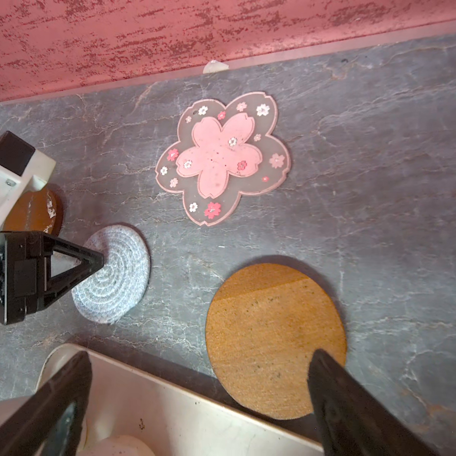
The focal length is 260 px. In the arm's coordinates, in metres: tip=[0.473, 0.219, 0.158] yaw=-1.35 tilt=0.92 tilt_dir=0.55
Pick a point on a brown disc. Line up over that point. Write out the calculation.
Brown disc: pixel (270, 336)
Going straight down, the gripper lands at: (260, 352)
Gap right in the picture ≈ 0.009 m
Gap up in the picture ≈ 0.011 m
Picture right, in the arm's axes = (cos(yaw), sin(yaw)) = (cos(-1.35), sin(-1.35)) = (0.219, -0.976)
Picture up, in the arm's axes = (-sin(yaw), cos(yaw)) = (0.976, 0.219)
Move = gap right × picture right + gap up × picture up = 0.009 × (0.219, -0.976) + 0.011 × (0.976, 0.219) = (0.013, -0.006) m
New position = tip + move = (0.473, 0.219) + (0.013, -0.006) = (0.486, 0.213) m
Length of the move = √(0.013² + (-0.006)²) = 0.014 m
Lined up already (within 0.02 m)? 0.014 < 0.02, so yes
